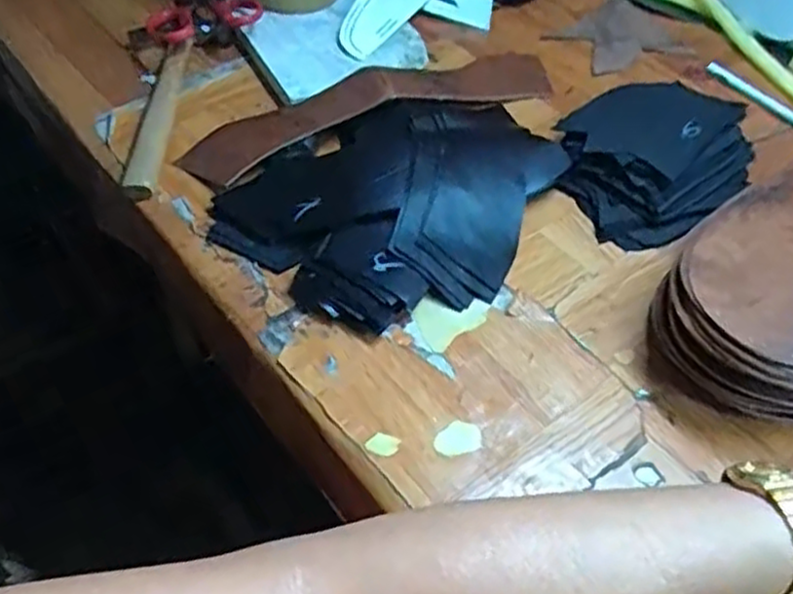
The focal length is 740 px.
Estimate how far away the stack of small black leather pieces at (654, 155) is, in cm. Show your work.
Edge pixels: (554, 184), (748, 183)
True size: about 15.1 cm
Size in pixels = sqrt((748 - 554)^2 + (184 - 183)^2) = 194 px
Distance = focal length * true size / size in pixels = 740 * 15.1 / 194 = 57.6 cm
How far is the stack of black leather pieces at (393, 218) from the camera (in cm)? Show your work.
Edge pixels: (209, 234), (580, 138)
True size: about 28.4 cm
Size in pixels = sqrt((580 - 209)^2 + (234 - 138)^2) = 383 px
Distance = focal length * true size / size in pixels = 740 * 28.4 / 383 = 54.9 cm
